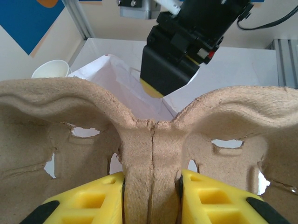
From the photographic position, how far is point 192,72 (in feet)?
0.62

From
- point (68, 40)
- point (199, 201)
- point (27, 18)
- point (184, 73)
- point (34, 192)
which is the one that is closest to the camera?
point (199, 201)

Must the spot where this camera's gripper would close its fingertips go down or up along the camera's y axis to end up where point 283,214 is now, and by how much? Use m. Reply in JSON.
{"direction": "down", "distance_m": 0.025}

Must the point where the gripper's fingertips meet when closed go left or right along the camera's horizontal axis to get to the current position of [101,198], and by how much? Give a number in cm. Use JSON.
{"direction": "left", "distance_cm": 2.0}

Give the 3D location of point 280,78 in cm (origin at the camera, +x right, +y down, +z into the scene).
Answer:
(39.3, -10.0, 54.1)

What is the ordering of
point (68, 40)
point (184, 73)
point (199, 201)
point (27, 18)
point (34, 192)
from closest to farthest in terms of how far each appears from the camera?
1. point (199, 201)
2. point (34, 192)
3. point (184, 73)
4. point (27, 18)
5. point (68, 40)

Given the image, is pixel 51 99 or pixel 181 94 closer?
pixel 51 99

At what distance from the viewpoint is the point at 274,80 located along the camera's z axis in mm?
540

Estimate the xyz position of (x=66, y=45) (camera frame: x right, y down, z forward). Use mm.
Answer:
(-321, -257, 708)

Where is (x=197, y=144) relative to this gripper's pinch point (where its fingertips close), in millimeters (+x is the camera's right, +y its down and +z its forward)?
(26, -16, 11)

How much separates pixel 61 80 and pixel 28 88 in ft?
0.05

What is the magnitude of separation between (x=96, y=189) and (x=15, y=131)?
6.5cm

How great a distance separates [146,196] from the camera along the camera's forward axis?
2.84 inches

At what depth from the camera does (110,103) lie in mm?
75

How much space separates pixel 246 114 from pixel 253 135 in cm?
2.3

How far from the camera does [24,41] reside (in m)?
0.54

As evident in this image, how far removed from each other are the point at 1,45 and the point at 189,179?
60.6 centimetres

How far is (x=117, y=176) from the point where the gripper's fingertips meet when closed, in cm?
2.0

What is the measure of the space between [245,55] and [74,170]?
651mm

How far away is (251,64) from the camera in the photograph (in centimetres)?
58.2

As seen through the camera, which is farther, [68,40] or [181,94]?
[68,40]

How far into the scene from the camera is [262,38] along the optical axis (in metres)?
0.63

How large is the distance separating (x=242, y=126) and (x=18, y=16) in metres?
0.65

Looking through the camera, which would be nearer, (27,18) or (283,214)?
(283,214)

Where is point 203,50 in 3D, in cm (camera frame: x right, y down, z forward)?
(5.2, -5.8, 17.3)

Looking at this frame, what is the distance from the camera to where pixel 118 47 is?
71.0 cm

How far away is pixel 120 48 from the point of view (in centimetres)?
70.5
